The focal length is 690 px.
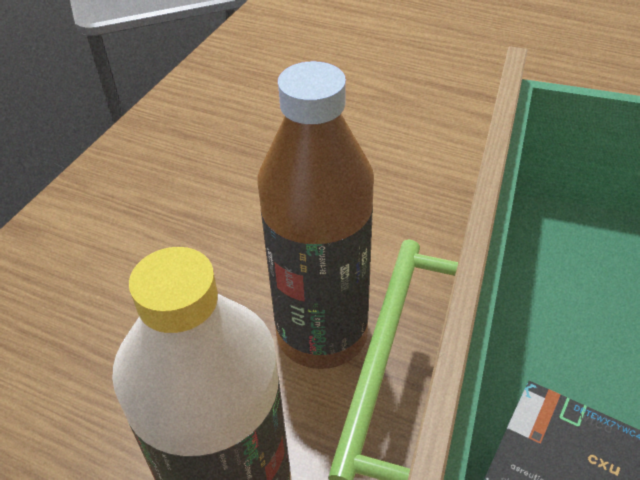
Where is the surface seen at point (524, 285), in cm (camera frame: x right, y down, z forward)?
(13.2, 2.9, 44.4)

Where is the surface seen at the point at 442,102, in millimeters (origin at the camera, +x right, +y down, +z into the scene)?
(109, -122, 608)

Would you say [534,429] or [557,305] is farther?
[557,305]

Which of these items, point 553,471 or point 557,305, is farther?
point 557,305

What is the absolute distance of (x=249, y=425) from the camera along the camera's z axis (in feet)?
0.90

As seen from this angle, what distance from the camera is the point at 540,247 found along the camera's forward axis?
1.530ft

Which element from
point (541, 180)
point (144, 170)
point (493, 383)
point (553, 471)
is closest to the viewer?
point (553, 471)

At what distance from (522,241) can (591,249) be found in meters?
0.04

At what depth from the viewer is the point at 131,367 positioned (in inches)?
10.37

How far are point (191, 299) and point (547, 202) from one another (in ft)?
1.10

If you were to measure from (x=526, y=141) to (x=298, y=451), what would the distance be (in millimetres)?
256

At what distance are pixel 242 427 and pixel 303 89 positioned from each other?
145 mm

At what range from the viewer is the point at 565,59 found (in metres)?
0.65

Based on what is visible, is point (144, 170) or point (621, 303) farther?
point (144, 170)

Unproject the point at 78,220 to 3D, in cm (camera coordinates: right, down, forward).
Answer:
(-18.2, -1.5, 51.6)

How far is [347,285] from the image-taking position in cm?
37.0

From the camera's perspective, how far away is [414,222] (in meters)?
0.51

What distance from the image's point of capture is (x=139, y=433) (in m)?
0.28

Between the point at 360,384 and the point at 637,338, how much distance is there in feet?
0.63

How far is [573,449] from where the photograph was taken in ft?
0.96

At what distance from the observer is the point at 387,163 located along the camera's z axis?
1.813ft

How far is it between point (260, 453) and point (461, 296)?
0.361 ft

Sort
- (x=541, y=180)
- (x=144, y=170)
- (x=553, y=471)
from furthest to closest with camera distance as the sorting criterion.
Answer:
(x=144, y=170) → (x=541, y=180) → (x=553, y=471)
